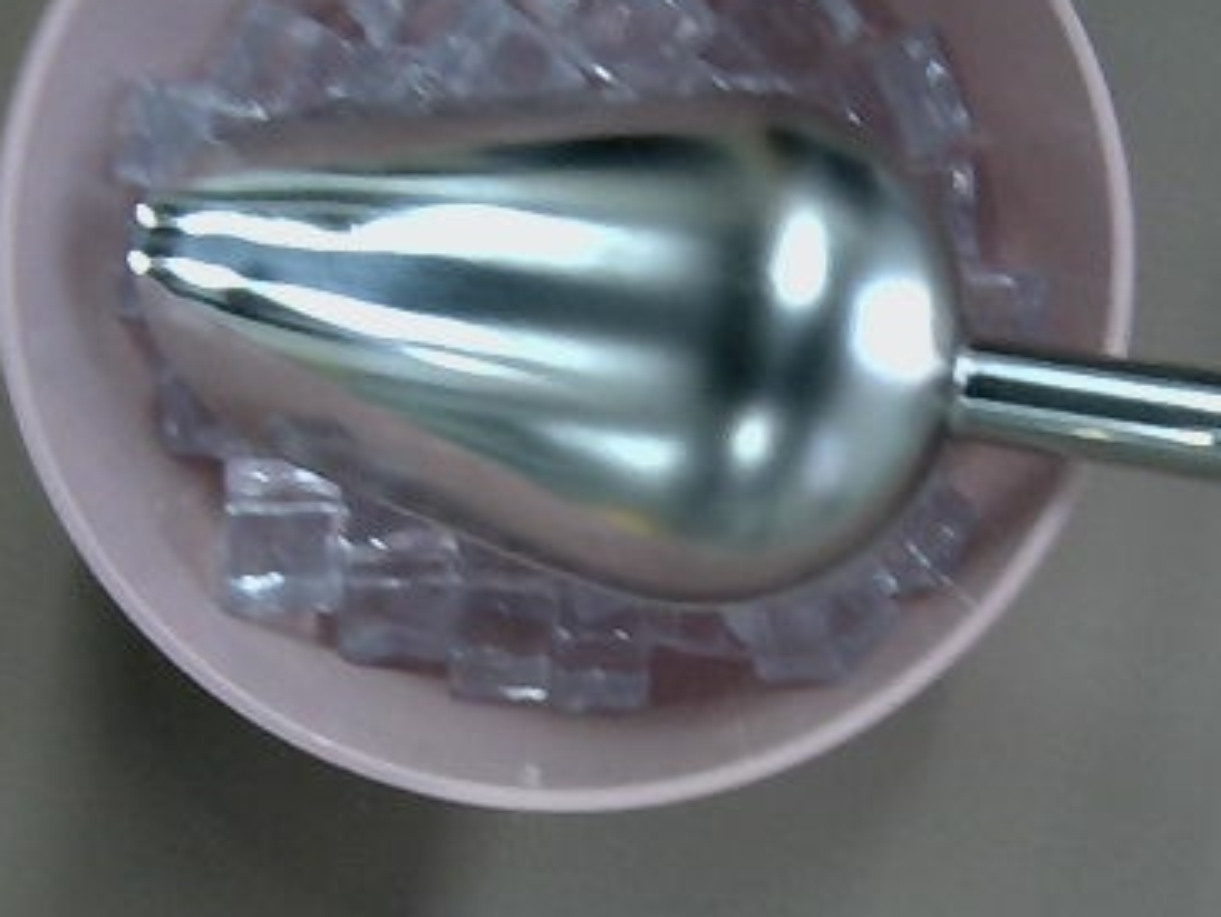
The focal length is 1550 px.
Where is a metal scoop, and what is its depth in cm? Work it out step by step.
Location: (650, 346)
Edge pixels: (829, 126), (848, 554)
Span in the image = √((848 - 829)² + (554 - 126)²) = 428 px
Physical span ≈ 7.4 cm
Distance from the camera = focal length × physical span / span in the image = 1550 × 7.4 / 428 = 26.8 cm
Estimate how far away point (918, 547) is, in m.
0.30
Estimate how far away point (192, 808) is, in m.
0.36
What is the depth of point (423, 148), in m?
0.27
